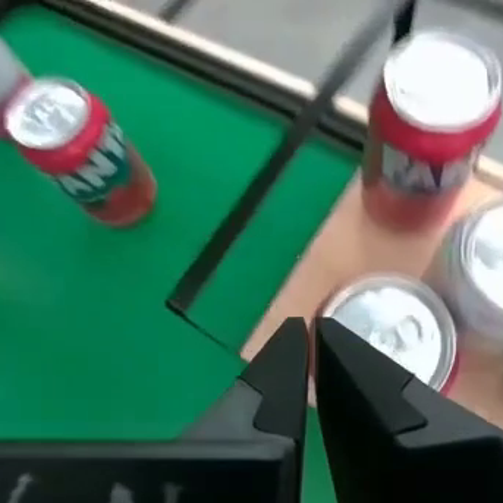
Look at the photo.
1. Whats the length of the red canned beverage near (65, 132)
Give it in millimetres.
~127 millimetres
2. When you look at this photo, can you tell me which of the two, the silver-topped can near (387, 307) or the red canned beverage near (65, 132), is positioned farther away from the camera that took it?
The red canned beverage
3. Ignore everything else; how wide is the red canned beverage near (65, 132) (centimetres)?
~5.7 centimetres
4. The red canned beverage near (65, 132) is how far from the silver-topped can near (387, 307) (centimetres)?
~23.3 centimetres
